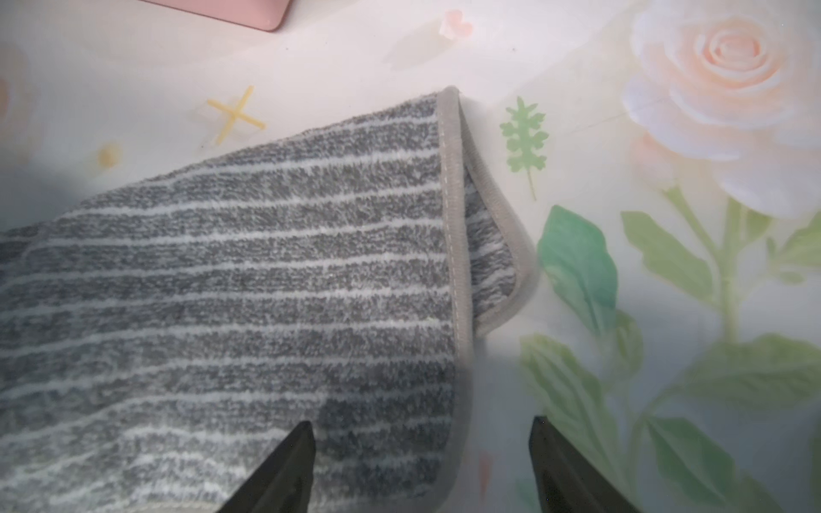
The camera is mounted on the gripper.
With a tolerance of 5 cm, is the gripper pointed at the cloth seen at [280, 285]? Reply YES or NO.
NO
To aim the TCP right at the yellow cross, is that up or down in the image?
up
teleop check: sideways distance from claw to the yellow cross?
left by 9.0 cm
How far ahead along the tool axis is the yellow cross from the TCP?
~9.6 cm
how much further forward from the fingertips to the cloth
~3.8 cm
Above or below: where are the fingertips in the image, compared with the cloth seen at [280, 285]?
below
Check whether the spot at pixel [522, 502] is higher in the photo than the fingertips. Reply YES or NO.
NO
